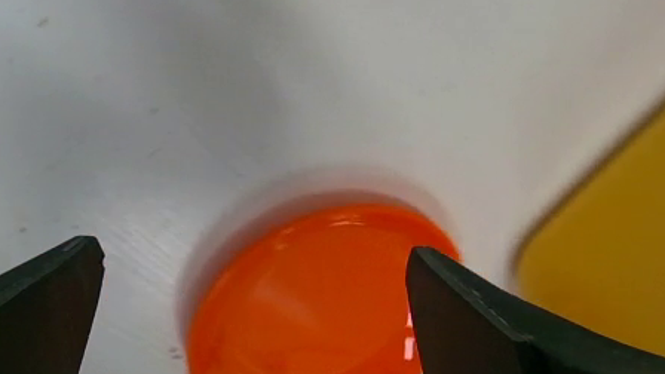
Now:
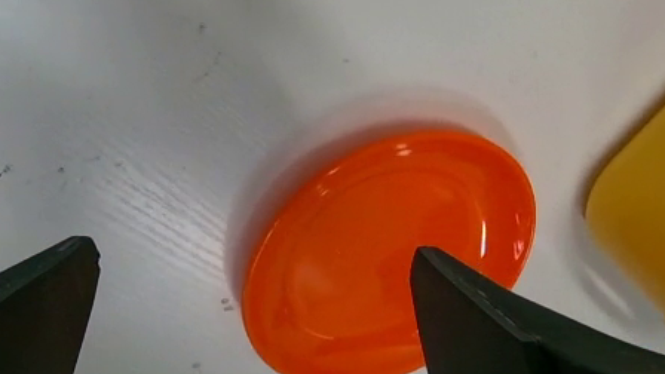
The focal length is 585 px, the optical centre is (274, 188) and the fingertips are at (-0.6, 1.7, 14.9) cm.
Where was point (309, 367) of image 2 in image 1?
out of view
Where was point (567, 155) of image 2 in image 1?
[499, 229]
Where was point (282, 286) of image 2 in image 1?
[224, 336]
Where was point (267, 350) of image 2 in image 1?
out of view
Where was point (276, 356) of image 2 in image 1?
out of view
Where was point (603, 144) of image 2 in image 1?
[530, 219]
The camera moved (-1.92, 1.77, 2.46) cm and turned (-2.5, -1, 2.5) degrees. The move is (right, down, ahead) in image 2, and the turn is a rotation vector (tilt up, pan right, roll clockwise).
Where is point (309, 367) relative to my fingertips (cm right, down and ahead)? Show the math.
Same point in image 1: out of view, so can't triangulate
Estimated depth ≈ 29.9 cm
Right of the camera = (x − centre x) × depth / focal length = (309 − 274) × 29.9 / 585 = 1.8 cm
Down from the camera = (y − centre y) × depth / focal length = (367 − 188) × 29.9 / 585 = 9.1 cm
Offset = (right, down, depth) − fingertips = (1.8, 9.1, 29.9) − (-0.6, 1.7, 14.9) = (2.4, 7.4, 15.0) cm
If I closed now, would that point be between the fingertips? no
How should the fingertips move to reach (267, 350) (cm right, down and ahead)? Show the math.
Same point in image 1: out of view, so can't triangulate
Estimated depth ≈ 27.9 cm
Right of the camera = (x − centre x) × depth / focal length = (267 − 274) × 27.9 / 585 = -0.3 cm
Down from the camera = (y − centre y) × depth / focal length = (350 − 188) × 27.9 / 585 = 7.7 cm
Offset = (right, down, depth) − fingertips = (-0.3, 7.7, 27.9) − (-0.6, 1.7, 14.9) = (0.3, 6.0, 13.0) cm
If I closed now, would that point be between the fingertips? no
